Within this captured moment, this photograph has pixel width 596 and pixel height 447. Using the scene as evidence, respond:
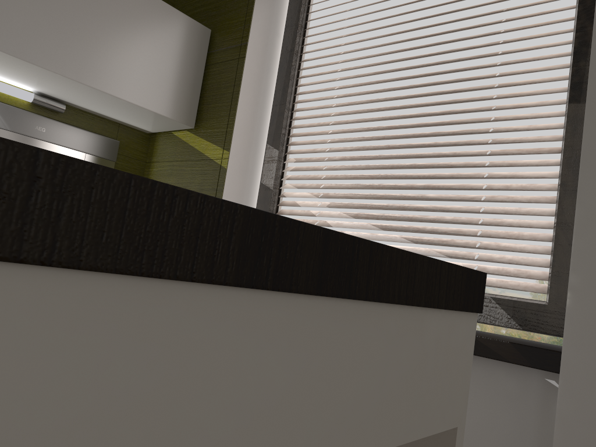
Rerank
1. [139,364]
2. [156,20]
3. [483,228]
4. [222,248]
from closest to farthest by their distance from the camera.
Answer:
[139,364], [222,248], [156,20], [483,228]

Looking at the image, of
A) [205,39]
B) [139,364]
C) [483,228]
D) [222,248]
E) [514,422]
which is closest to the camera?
[139,364]

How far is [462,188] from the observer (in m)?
1.57

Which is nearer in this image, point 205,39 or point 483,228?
point 205,39

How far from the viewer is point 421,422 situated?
56cm

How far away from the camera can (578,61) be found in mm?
1395

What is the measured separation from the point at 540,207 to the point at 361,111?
431 inches

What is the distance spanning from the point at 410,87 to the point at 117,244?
1635 millimetres

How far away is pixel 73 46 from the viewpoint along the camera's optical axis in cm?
174

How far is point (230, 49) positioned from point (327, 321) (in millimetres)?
1889

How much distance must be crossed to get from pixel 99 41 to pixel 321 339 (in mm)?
1729

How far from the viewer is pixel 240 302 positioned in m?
0.34

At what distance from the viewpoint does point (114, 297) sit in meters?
0.27

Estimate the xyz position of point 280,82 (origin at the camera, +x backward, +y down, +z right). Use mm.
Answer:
(-2113, -575, -70)

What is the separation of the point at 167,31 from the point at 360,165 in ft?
3.05

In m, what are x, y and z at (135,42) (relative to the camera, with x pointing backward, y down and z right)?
(-1.92, -0.67, -0.60)

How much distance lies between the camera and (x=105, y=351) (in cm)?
27

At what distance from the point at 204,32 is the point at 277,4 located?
33 cm

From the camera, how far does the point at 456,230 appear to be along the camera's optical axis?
5.17 ft

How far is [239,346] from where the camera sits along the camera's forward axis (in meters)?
0.35

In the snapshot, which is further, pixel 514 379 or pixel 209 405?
pixel 514 379

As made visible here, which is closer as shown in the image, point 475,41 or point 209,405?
point 209,405

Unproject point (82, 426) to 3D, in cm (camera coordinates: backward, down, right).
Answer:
(-26, 10, -11)
